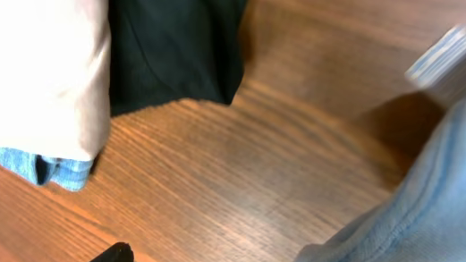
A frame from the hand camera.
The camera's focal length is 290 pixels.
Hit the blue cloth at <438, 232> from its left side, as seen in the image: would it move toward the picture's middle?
No.

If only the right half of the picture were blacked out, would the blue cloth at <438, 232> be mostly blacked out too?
Yes.

